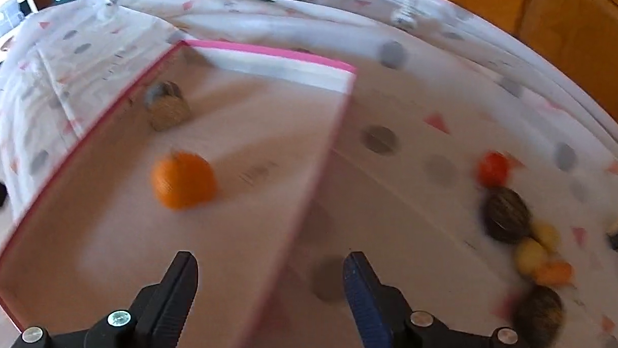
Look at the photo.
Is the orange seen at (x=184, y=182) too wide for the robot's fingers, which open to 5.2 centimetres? Nope.
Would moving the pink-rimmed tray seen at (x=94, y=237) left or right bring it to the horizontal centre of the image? Right.
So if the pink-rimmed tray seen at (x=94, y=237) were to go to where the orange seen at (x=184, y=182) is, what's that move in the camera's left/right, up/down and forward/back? 8 centimetres to the right; 4 centimetres up; 2 centimetres back.
